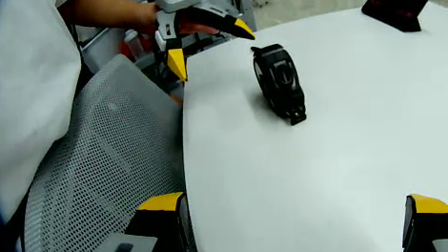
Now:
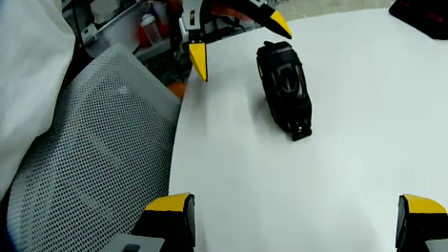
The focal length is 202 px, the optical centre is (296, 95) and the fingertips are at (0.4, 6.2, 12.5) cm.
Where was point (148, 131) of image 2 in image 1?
[155, 135]
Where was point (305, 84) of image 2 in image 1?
[297, 77]
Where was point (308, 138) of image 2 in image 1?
[304, 122]
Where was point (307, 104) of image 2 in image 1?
[300, 94]
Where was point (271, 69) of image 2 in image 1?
[268, 66]
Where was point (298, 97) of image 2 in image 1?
[293, 88]
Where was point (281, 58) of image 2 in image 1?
[276, 57]
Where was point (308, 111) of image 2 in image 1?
[301, 99]
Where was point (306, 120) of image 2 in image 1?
[300, 107]
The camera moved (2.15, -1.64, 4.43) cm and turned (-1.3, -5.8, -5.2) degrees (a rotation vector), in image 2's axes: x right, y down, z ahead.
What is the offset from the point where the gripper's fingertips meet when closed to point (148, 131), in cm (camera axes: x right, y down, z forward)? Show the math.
Same point in image 1: (155, 135)
Lens distortion: too large to triangulate
Depth by eye ≈ 24.2 cm
Right of the camera ≈ -22.5 cm
Down from the camera ≈ 5.3 cm
Offset = (right, down, depth) − fingertips = (-22.5, 5.3, 24.2) − (0.4, 6.2, 12.5) = (-22.9, -0.9, 11.7) cm
Would the fingertips close on that exact spot? no
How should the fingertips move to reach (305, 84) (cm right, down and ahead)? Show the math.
Same point in image 1: (297, 77)
Lens distortion: small
With the camera's turn undone = (297, 77) rotated by (1.3, 5.8, 5.2) degrees = (319, 73)
Parallax in x = 319 − 305 = 14 px
Pixels from centre = 319 − 296 = 23 px
Depth = (focal length × move right − pixels from centre × move ahead) / parallax = (202 × 2.15 − 23 × 4.43) / 14 = (434.3 − 101.89) / 14 = 332.41 / 14 = 23.7 cm
Right of the camera = (x − centre x) × depth / focal length = (305 − 296) × 23.7 / 202 = 1.1 cm
Down from the camera = (y − centre y) × depth / focal length = (84 − 95) × 23.7 / 202 = -1.3 cm
Offset = (right, down, depth) − fingertips = (1.1, -1.3, 23.7) − (0.4, 6.2, 12.5) = (0.7, -7.5, 11.2) cm
Would the fingertips close on that exact spot? no
